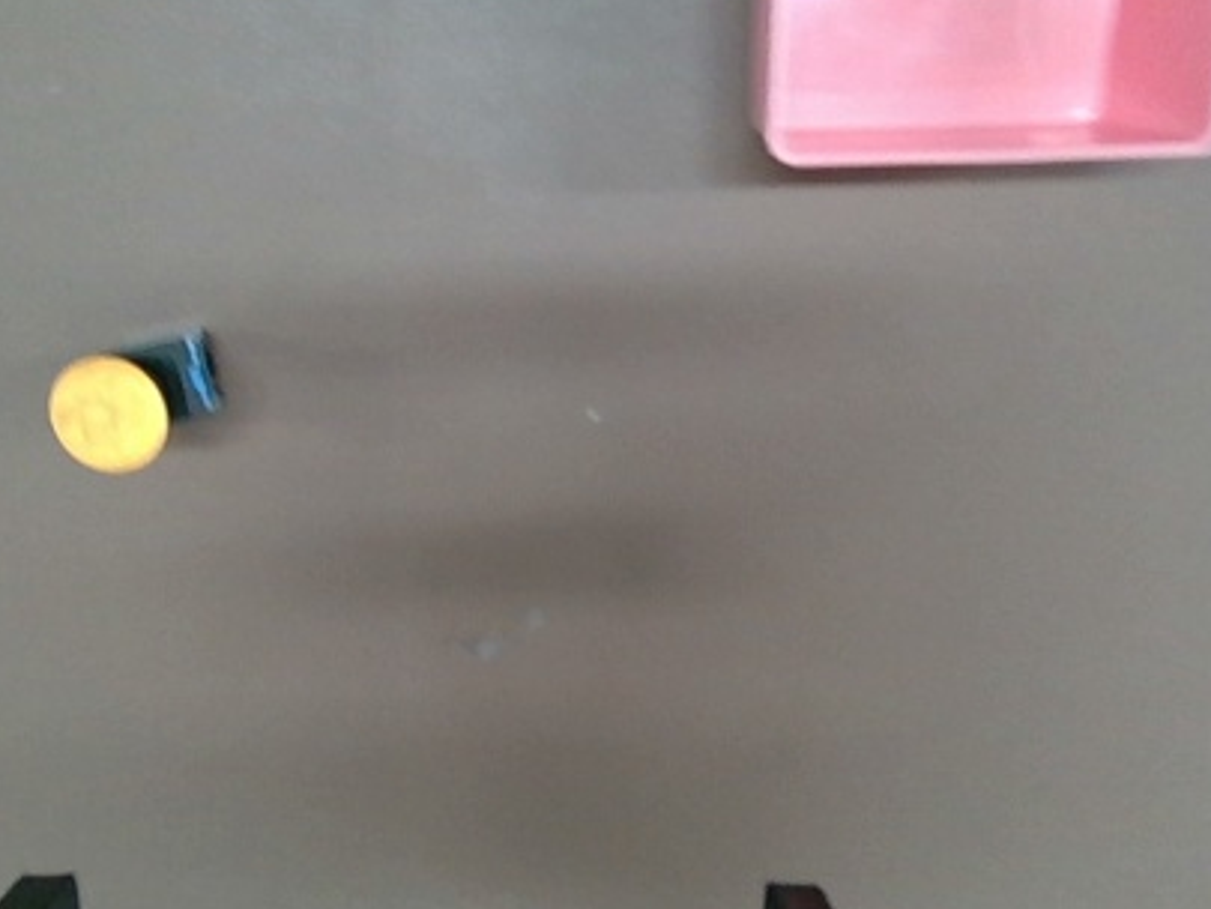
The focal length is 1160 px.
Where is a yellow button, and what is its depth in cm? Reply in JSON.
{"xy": [106, 405], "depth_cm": 38.6}
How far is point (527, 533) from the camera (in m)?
0.48
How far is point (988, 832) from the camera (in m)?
0.52
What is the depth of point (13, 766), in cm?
51.7
